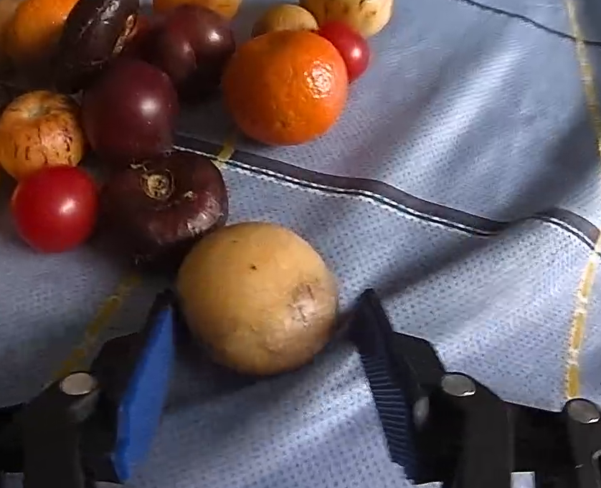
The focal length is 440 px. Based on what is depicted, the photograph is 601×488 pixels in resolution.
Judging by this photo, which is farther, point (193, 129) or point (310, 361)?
point (193, 129)

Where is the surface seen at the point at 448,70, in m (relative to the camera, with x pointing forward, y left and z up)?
(0.194, -0.073, 0.082)

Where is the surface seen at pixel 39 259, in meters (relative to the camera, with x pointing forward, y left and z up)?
(0.134, 0.089, -0.008)

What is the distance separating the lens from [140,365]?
8.6cm

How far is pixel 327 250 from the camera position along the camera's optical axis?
14.5 cm

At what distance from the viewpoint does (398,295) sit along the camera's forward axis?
0.445 feet

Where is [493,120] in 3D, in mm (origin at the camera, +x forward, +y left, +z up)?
(180, -87, 53)

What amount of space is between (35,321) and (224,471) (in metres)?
0.075

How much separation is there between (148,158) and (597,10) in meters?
0.317

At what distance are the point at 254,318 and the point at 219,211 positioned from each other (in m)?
0.042

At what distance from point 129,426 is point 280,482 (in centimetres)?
5.1

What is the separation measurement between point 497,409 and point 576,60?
0.230m

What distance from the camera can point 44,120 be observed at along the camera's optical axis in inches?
5.26

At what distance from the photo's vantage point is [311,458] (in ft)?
0.357

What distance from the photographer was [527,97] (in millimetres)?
189

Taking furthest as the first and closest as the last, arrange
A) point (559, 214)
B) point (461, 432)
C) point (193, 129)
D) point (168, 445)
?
point (193, 129)
point (559, 214)
point (168, 445)
point (461, 432)

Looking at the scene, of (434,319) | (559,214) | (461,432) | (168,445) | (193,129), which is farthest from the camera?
(193,129)

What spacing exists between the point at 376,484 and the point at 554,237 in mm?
102

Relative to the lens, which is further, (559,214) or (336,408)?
(559,214)

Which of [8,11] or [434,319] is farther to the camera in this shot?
[8,11]

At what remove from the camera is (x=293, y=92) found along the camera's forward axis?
0.140 m

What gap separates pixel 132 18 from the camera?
13.8cm

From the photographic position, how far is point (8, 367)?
0.366ft
